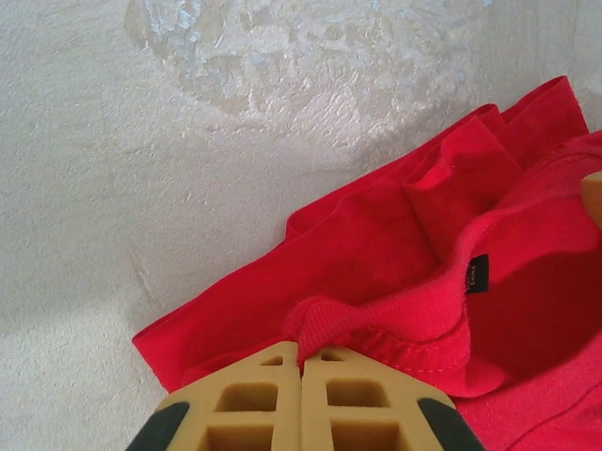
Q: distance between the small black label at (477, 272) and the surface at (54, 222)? around 15.4 centimeters
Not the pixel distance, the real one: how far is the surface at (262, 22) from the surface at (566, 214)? around 15.0 centimeters
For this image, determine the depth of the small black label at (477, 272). around 13.2 centimeters
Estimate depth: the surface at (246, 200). around 14.9 centimeters
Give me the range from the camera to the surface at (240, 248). around 14.7 centimeters
